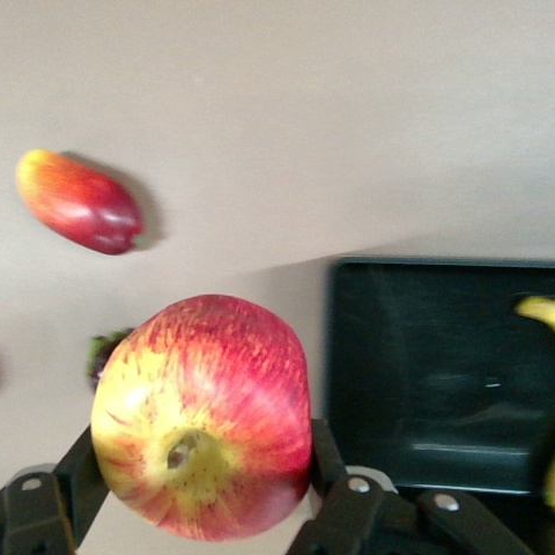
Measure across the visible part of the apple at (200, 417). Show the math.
Real size ~ 6.4 cm
Opposite edges: (91, 417), (309, 417)
Apparent size = 309 - 91 = 218 px
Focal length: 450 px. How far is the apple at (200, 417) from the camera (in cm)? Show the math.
Depth = focal length * real size / apparent size = 450 * 6.4 / 218 = 13.2 cm
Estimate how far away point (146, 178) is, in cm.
40.8
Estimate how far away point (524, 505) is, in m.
0.405
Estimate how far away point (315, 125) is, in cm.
38.1
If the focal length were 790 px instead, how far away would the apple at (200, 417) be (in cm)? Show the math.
Depth = focal length * real size / apparent size = 790 * 6.4 / 218 = 23.2 cm
